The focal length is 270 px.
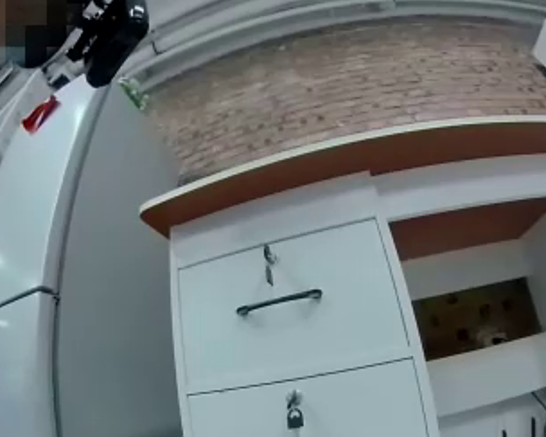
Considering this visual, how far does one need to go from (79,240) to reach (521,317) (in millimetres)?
1287

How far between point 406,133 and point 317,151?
12.0 cm

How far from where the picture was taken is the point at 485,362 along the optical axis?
50.0 cm

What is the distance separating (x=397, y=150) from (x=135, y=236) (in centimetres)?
75.4

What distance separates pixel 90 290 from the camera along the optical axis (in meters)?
0.568

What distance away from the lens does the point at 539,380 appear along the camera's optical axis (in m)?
0.427

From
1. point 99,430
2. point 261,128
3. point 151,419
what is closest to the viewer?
point 99,430

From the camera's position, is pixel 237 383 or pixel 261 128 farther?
pixel 261 128

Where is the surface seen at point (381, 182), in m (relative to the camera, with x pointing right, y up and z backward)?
(0.158, 0.059, -0.398)

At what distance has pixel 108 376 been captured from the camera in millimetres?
508

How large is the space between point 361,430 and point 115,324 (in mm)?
631

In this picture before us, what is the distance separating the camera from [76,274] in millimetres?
542

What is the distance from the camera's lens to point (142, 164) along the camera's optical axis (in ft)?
3.217

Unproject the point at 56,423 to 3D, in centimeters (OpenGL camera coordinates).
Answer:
(-42.6, -34.1, -33.9)

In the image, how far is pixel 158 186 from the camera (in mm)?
1058

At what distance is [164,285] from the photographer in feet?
2.929

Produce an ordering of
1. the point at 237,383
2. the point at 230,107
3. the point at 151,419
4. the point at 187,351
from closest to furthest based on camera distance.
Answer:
the point at 237,383, the point at 187,351, the point at 151,419, the point at 230,107

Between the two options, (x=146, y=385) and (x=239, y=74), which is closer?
(x=146, y=385)

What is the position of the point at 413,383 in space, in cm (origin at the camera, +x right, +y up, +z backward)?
(16.0, -17.6, -23.9)

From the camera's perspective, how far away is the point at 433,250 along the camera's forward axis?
25.92 inches

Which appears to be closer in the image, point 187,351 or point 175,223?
point 187,351

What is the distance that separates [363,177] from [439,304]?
62.2 cm

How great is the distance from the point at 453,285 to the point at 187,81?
1921 mm
